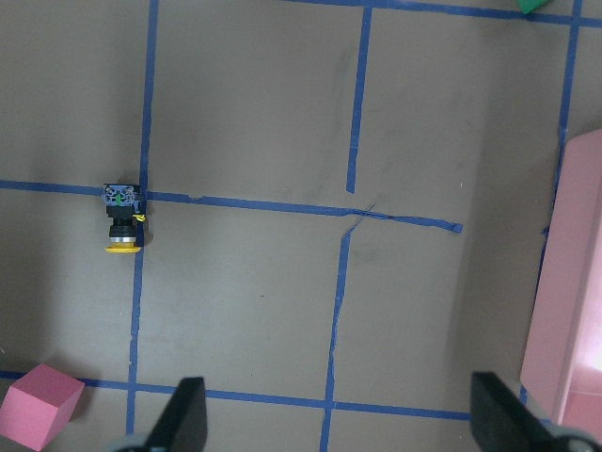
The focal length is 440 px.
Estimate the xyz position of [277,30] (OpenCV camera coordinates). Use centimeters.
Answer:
(-2.7, -22.2, 49.2)

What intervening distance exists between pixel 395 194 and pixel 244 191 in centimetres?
17.7

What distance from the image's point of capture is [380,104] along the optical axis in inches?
19.64

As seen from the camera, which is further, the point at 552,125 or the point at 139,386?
the point at 139,386

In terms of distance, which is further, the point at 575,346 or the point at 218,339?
the point at 218,339

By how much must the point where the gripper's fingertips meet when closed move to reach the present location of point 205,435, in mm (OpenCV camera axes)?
(-45, 12, -14)

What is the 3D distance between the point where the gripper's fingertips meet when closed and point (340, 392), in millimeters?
403

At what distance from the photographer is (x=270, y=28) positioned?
492mm

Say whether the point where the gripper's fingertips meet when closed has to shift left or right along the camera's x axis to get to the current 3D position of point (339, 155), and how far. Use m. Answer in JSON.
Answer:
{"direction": "right", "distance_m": 0.030}

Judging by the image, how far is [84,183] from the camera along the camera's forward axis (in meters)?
0.515

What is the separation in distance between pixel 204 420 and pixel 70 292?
457 millimetres

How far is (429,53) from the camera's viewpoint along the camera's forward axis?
49.2 centimetres

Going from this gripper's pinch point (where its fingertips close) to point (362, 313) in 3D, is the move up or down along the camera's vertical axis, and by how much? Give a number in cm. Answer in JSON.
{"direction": "down", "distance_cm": 4.5}

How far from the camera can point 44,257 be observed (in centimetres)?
52.4

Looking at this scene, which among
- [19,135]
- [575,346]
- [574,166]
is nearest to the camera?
[575,346]

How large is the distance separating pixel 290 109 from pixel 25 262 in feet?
1.201

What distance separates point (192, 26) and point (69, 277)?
0.329m

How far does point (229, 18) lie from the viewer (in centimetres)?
49.2

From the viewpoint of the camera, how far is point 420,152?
0.504 metres

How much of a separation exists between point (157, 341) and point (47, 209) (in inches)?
8.06

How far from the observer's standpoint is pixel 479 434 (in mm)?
139

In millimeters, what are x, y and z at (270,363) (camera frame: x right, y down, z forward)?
(-39, 166, 533)

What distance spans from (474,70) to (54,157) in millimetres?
496

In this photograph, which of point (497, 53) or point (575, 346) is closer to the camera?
point (575, 346)

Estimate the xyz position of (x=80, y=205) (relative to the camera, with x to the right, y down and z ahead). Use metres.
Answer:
(-0.263, -0.026, 0.518)

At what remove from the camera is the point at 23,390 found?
0.478 m

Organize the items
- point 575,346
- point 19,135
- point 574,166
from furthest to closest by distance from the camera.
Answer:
point 19,135 → point 574,166 → point 575,346
